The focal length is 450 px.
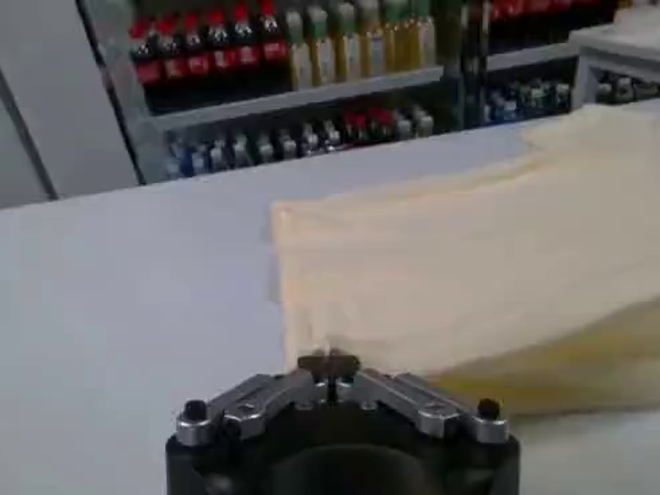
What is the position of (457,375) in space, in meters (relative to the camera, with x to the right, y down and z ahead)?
(0.073, 0.074, 0.259)

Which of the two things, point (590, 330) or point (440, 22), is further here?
point (440, 22)

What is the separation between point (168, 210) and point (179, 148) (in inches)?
39.75

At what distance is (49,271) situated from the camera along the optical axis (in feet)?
1.43

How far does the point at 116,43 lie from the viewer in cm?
114.7

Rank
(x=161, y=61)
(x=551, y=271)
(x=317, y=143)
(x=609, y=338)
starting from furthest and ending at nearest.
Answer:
1. (x=317, y=143)
2. (x=161, y=61)
3. (x=551, y=271)
4. (x=609, y=338)

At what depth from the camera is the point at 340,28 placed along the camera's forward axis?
1247 millimetres

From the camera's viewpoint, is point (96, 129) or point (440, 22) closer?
point (440, 22)

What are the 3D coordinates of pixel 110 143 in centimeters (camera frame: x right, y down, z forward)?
(-92.7, -44.0, 181.7)

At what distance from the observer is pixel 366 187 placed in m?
0.51

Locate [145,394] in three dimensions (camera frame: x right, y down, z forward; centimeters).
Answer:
(-12.1, 9.7, 28.3)

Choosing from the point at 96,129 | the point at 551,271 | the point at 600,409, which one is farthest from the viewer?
the point at 96,129

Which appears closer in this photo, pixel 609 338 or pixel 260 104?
pixel 609 338

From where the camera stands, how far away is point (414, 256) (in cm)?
38.0

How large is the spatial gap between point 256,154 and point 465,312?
1.18 meters

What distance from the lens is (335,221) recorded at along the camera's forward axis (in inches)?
17.39

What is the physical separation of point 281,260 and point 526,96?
51.26 inches

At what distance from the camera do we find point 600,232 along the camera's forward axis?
0.38 meters

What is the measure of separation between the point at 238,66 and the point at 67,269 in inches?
37.61

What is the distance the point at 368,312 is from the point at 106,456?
0.19 meters

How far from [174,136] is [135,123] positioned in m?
0.30

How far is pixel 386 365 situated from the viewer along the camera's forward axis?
10.70 inches

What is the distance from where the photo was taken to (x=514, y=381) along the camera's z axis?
0.836 feet
